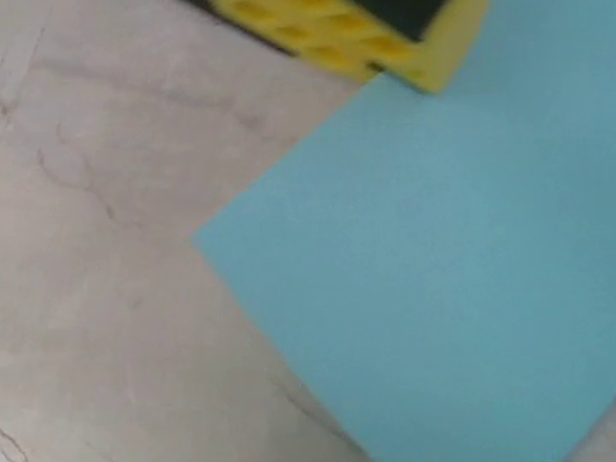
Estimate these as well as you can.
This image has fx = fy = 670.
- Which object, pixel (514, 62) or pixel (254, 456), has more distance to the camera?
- Pixel (514, 62)
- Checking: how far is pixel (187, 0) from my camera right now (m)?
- Approximately 0.158 m
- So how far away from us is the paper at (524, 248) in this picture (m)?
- Approximately 0.182 m
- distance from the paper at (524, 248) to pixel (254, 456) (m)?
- Approximately 0.088 m
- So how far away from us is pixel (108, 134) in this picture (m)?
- Approximately 0.197 m
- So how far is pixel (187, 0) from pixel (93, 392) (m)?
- Approximately 0.103 m
